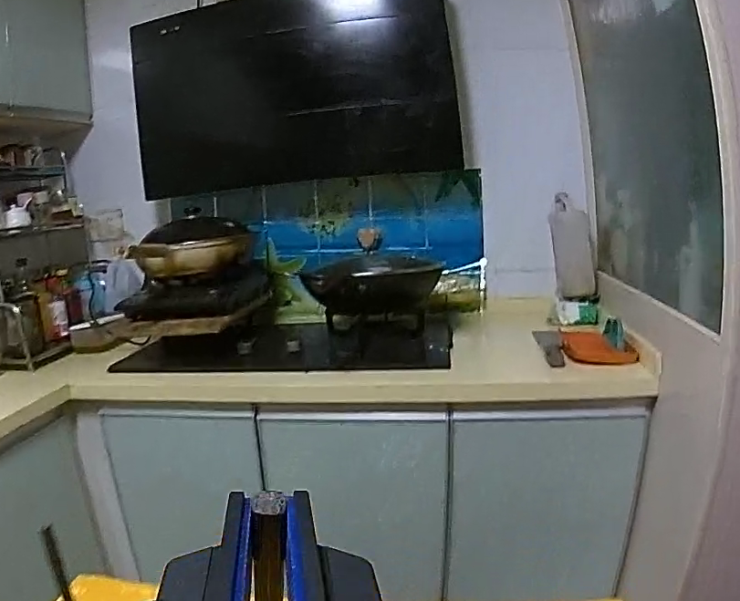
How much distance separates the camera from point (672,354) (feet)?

2.8 feet.

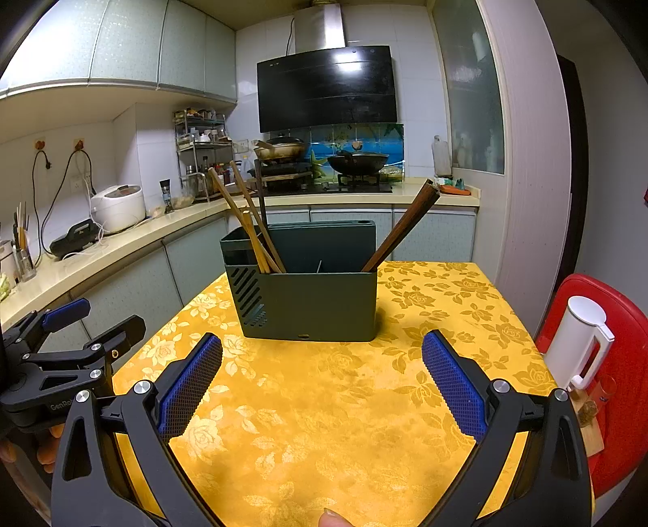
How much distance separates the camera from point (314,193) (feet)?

3.7 feet.

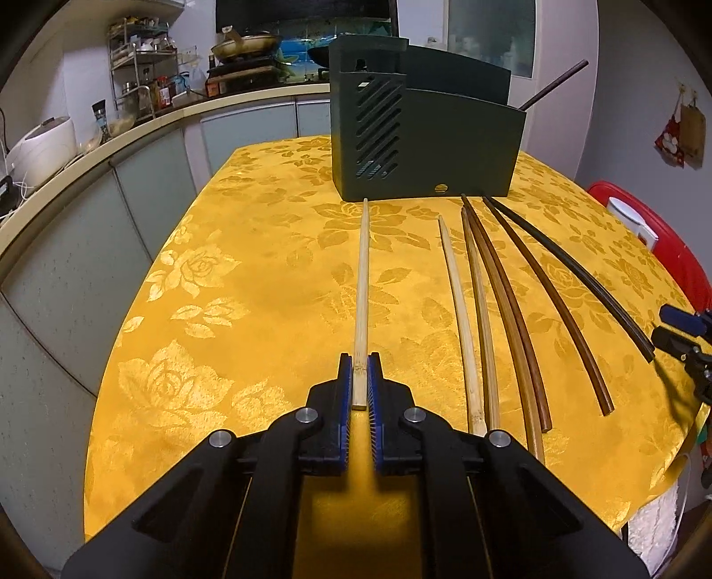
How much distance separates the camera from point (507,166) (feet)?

0.8 feet.

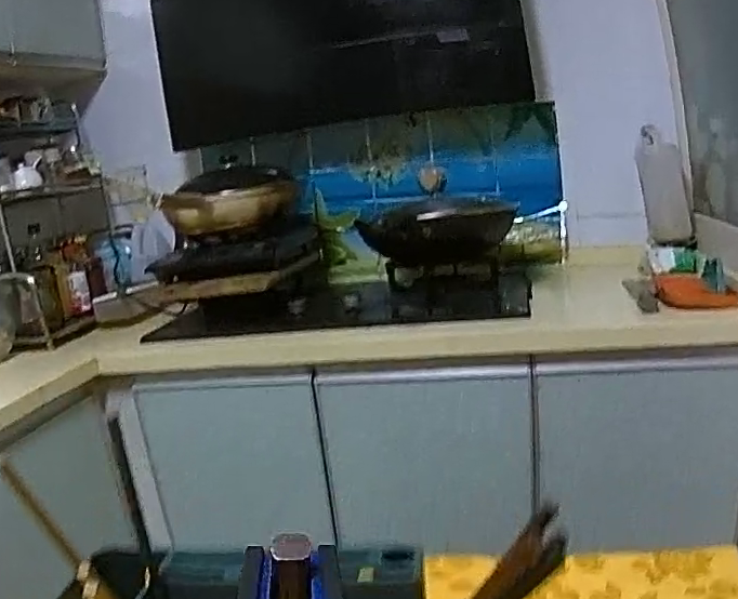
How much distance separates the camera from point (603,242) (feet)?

4.9 feet.

